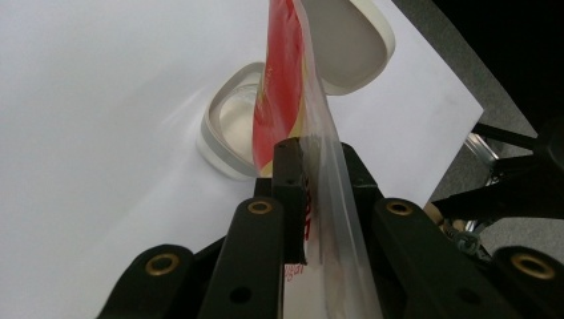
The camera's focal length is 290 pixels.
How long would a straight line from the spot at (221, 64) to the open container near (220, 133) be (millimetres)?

I get 134 mm.

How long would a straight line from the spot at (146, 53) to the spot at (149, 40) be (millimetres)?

I get 15 mm.

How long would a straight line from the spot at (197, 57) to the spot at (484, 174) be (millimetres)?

I get 1556 mm.

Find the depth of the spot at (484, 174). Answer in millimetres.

Close to 1405 mm.

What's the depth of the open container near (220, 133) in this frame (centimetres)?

Maybe 21 cm.

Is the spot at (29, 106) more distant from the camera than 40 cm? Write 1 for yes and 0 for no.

0

